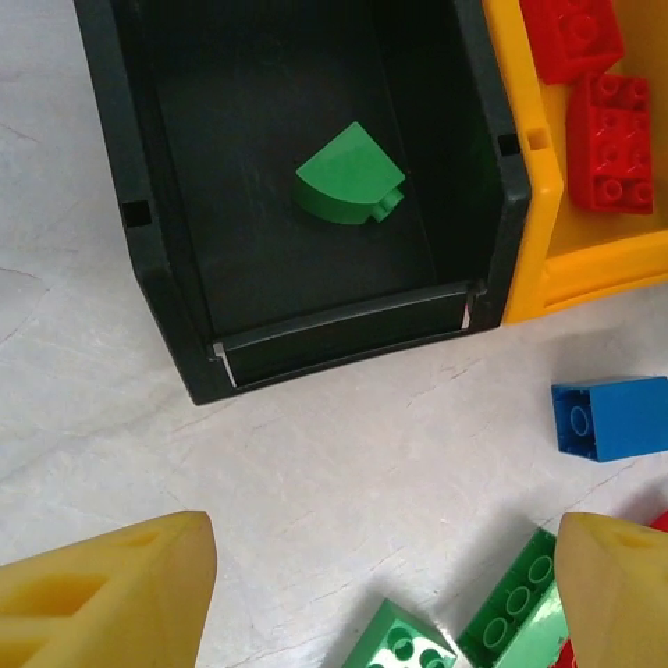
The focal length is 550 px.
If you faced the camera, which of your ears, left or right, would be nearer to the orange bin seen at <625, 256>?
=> Left.
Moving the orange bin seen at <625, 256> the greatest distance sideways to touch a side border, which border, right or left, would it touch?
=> Left.
